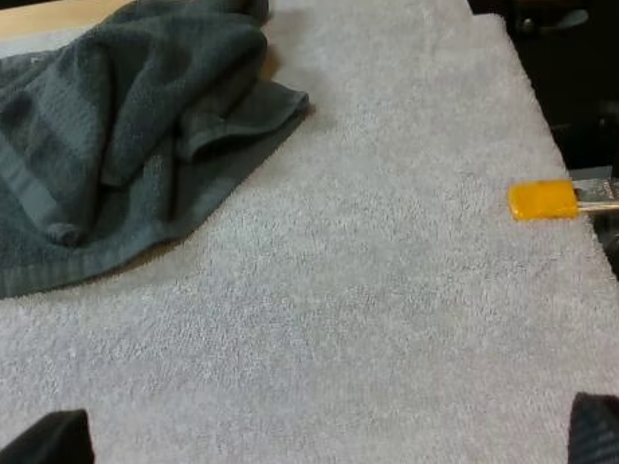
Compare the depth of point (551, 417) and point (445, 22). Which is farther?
Point (445, 22)

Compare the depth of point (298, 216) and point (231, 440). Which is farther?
Point (298, 216)

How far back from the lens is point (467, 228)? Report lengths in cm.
Approx. 45.1 cm

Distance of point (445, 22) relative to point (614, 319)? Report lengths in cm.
Approx. 28.7 cm

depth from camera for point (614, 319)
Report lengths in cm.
Approx. 39.5 cm

